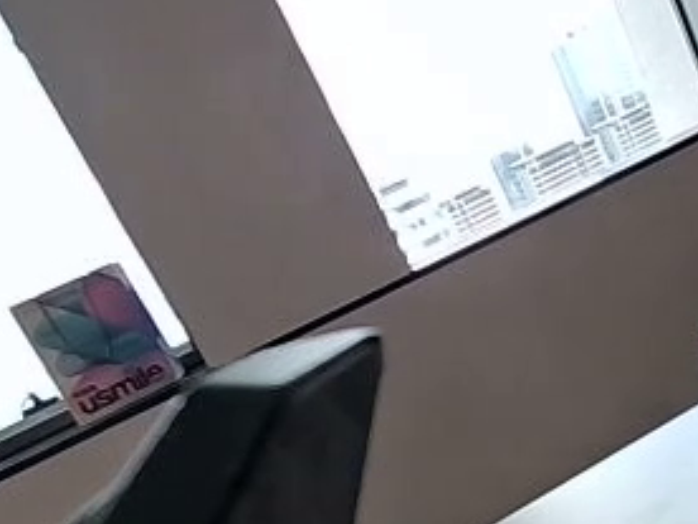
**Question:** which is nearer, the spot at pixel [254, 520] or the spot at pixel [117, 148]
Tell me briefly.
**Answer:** The spot at pixel [254, 520] is nearer the lens.

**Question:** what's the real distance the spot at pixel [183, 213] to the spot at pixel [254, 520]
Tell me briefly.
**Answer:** Straight line: 1.77 m.

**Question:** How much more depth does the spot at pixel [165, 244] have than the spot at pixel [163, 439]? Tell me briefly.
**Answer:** 1.73 m behind.

